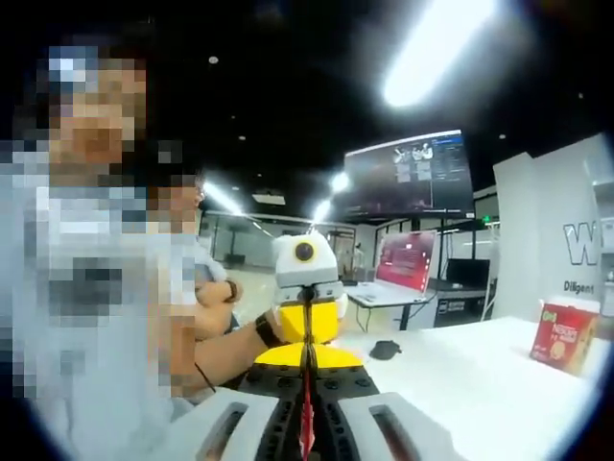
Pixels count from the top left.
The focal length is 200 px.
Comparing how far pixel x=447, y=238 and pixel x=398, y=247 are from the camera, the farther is pixel x=447, y=238.
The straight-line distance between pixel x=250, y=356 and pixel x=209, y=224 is 480.3cm.
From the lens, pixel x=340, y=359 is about 8.7cm away.
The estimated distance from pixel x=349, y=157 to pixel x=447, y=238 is 379.6cm.
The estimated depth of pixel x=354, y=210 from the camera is 90.8cm.
